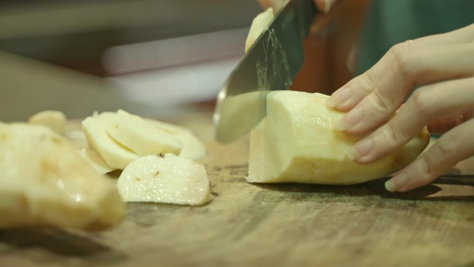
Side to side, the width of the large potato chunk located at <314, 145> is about 0.051 m.
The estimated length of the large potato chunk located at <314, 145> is 0.095 m.
